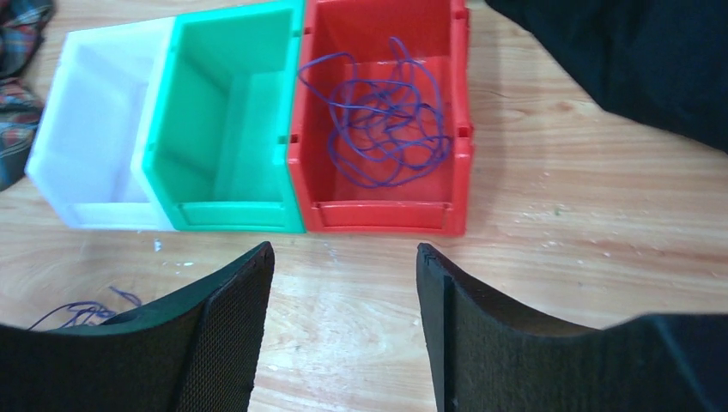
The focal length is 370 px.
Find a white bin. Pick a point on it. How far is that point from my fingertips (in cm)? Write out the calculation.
Where the fingertips would meet: pixel (345, 252), depth ≈ 14.9 cm
White bin: pixel (102, 98), depth ≈ 37.0 cm
Forward = object depth − fingertip depth = 37.0 − 14.9 = 22.1 cm
Right of the fingertips ≈ -25.5 cm
Down from the fingertips ≈ -12.6 cm
Distance = √(forward² + right² + down²) = √(22.1² + (-25.5)² + (-12.6)²) = 36.0 cm
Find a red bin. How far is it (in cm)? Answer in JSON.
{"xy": [349, 26], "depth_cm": 30.2}
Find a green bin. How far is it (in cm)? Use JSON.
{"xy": [213, 163], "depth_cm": 35.1}
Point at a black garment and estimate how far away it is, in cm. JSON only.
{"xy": [640, 49], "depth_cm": 24.2}
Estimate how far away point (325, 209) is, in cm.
27.4
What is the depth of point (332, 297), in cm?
30.2
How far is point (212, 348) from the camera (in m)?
0.086
